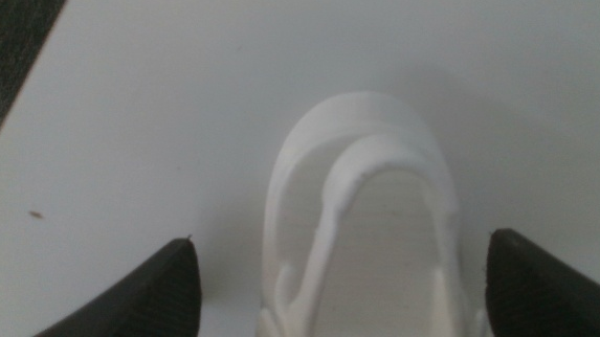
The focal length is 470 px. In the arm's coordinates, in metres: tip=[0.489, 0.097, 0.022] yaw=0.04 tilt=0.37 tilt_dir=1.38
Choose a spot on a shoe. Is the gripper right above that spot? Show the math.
Shoe: at (358, 223)
Spot straight below the gripper: (339, 249)
Error right in the picture ≈ 0.005 m
Error up in the picture ≈ 0.008 m
Picture right, in the arm's axes = (cos(yaw), sin(yaw)) = (cos(0.04), sin(0.04)) = (0.999, 0.040)
Picture up, in the arm's axes = (-sin(yaw), cos(yaw)) = (-0.040, 0.999)
Move = error right × picture right + error up × picture up = 0.005 × (0.999, 0.040) + 0.008 × (-0.040, 0.999) = (0.005, 0.008) m
Target = tip + move = (0.489, 0.097) + (0.005, 0.008) = (0.494, 0.105) m
Length of the move = √(0.005² + 0.008²) = 0.009 m
Lined up (within 0.02 m)? 0.009 < 0.02, so yes
